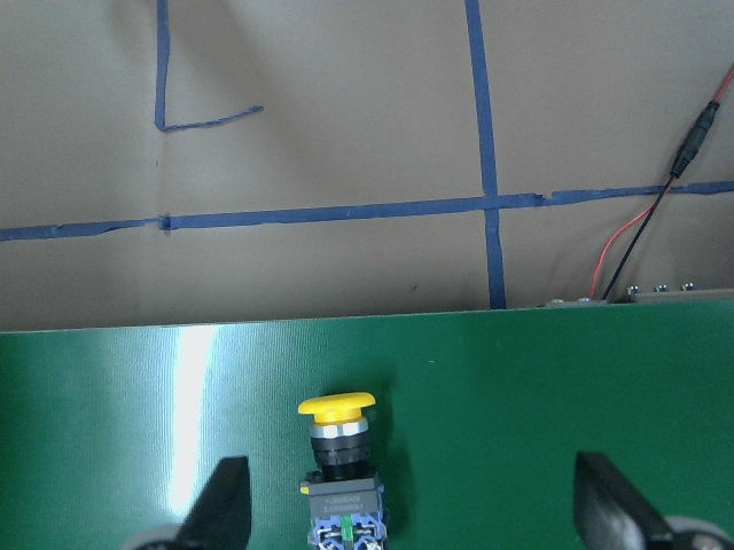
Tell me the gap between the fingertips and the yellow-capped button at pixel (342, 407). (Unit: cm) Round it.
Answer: around 11 centimetres
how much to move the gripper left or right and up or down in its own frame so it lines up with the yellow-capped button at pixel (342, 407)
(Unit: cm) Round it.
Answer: left 3 centimetres / down 2 centimetres
